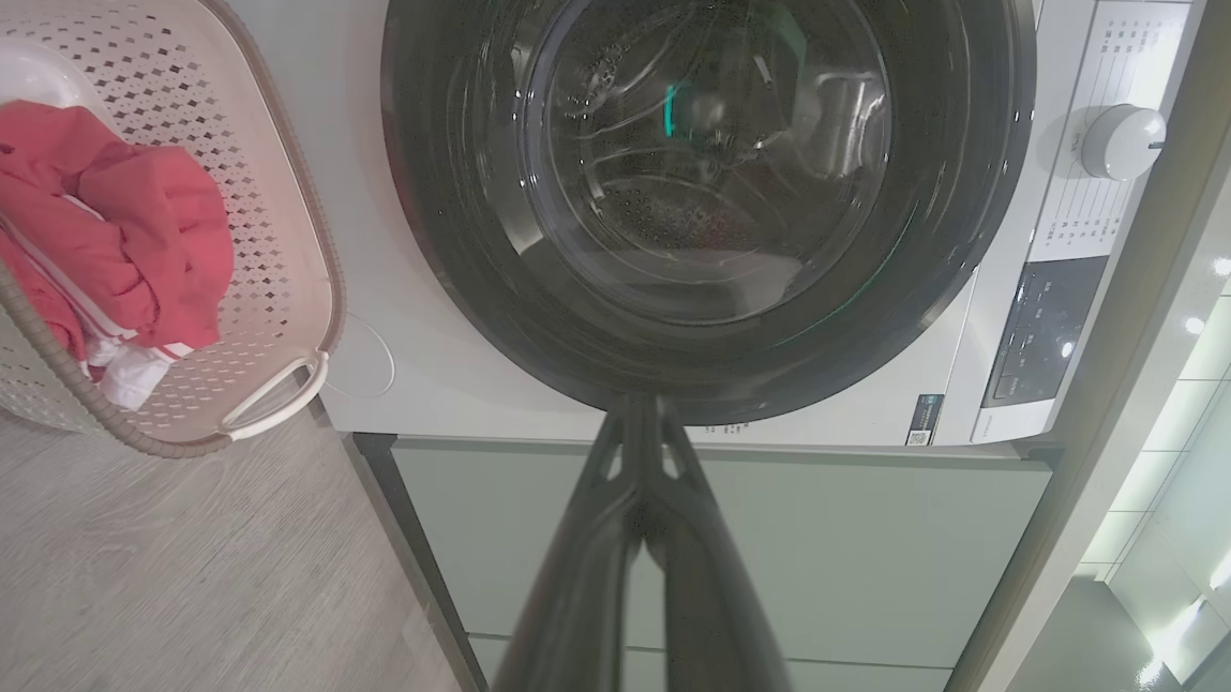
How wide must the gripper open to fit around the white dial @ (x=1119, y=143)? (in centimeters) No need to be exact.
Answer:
Side to side, the width of the white dial @ (x=1119, y=143) is about 6cm.
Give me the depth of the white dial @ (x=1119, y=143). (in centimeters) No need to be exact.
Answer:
Measured from the camera, the white dial @ (x=1119, y=143) is 39cm away.
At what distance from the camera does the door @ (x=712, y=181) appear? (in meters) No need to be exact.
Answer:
The camera is separated from the door @ (x=712, y=181) by 0.48m.
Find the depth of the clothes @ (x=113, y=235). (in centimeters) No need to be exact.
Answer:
The clothes @ (x=113, y=235) lies at roughly 32cm from the camera.
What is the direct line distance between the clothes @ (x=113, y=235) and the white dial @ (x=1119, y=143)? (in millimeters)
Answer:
Between the clothes @ (x=113, y=235) and the white dial @ (x=1119, y=143), the distance is 728mm.
